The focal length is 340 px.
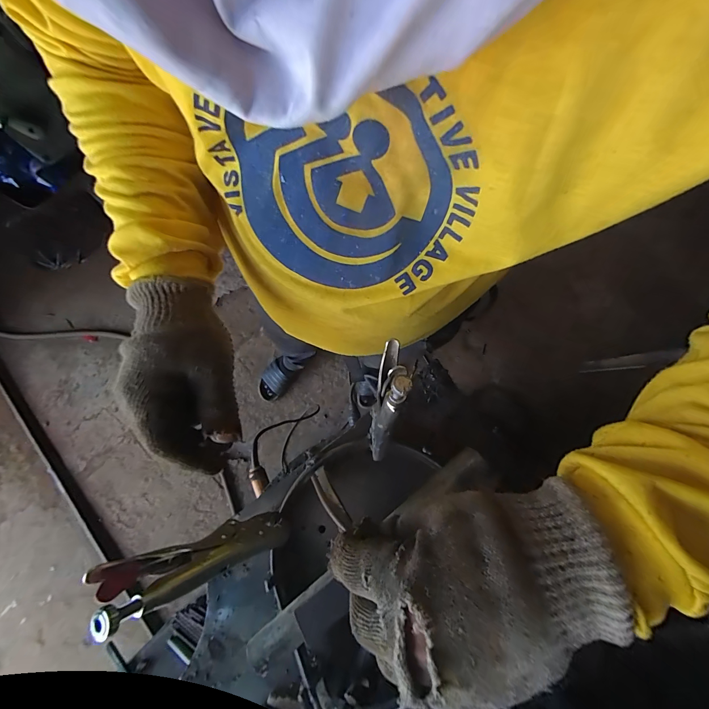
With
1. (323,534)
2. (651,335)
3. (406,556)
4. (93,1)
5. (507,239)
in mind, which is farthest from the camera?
(651,335)

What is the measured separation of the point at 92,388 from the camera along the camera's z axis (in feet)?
4.043

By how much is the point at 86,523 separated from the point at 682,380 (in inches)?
58.09

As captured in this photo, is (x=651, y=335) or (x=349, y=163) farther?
(x=651, y=335)

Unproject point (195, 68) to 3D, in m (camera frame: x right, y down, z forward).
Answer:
(-0.059, -0.106, 0.125)

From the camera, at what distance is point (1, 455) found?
3.862ft

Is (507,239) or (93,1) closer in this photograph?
(93,1)

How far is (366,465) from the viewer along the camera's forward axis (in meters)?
0.395

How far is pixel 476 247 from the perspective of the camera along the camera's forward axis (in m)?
0.210

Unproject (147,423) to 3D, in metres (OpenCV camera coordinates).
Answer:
(-0.143, 0.048, 0.231)

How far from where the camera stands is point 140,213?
0.254 metres

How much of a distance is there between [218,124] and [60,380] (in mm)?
1446

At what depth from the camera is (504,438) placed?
3.847ft

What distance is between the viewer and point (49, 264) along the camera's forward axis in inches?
48.54

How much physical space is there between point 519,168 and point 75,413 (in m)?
1.525

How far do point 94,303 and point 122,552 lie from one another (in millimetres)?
922

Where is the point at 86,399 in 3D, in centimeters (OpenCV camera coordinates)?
(-96.8, 16.1, 121.1)

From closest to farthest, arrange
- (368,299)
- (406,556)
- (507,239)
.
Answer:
(406,556) → (507,239) → (368,299)

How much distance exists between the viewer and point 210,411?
0.791 feet

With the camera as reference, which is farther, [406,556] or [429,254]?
[429,254]

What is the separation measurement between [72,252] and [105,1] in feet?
5.151

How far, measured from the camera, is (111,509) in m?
1.125
